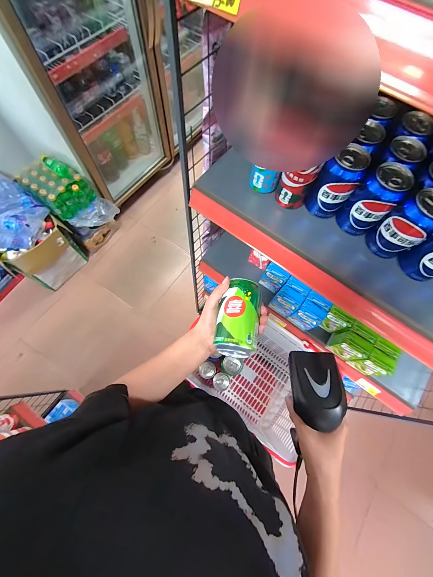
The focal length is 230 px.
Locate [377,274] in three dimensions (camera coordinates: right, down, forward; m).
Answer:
(0.314, -0.027, 0.458)

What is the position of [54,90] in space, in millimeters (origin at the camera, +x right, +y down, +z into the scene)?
(-660, -808, 960)

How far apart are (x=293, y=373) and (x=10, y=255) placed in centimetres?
146.0

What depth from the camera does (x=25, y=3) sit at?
2.921ft

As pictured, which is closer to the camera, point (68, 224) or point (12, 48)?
point (12, 48)

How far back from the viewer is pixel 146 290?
1507 mm

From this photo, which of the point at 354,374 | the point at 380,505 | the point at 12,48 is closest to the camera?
the point at 354,374

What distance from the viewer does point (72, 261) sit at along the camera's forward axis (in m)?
1.42

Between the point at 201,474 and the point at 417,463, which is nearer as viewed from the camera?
the point at 201,474

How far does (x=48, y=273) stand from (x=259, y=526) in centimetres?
153.1

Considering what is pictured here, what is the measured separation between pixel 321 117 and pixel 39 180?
1388 mm

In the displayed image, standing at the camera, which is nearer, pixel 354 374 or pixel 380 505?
pixel 354 374

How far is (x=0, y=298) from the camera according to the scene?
139.4cm

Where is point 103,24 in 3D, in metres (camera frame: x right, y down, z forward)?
(-0.519, -1.215, 1.081)

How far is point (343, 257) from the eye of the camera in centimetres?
48.2

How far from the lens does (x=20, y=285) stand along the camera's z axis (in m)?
1.44

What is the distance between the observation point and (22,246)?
3.809 feet

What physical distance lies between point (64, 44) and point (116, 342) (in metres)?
1.43

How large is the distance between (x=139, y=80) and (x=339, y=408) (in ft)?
6.10

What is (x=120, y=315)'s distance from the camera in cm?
142.0

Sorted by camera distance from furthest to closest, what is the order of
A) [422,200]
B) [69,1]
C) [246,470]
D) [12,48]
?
[69,1], [12,48], [422,200], [246,470]

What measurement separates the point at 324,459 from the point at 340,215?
392mm

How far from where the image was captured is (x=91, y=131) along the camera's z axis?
4.253ft
